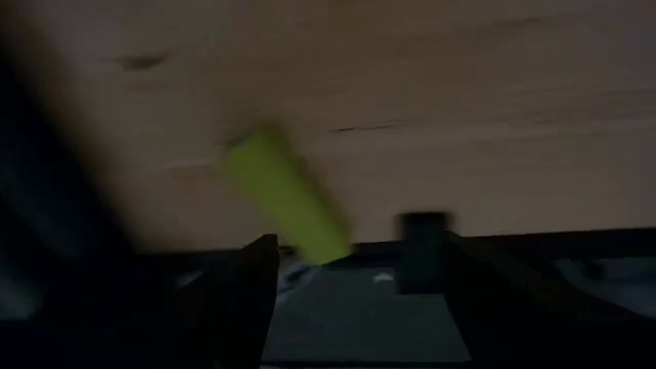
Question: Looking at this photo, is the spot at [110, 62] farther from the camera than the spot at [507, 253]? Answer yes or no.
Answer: No.

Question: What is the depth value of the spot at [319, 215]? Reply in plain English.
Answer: Close to 6.4 in.

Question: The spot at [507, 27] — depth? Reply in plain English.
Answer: Roughly 4.6 in from the viewpoint.

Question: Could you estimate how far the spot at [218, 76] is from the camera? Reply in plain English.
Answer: 5.3 in, roughly.

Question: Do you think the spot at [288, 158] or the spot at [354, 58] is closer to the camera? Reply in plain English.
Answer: the spot at [354, 58]

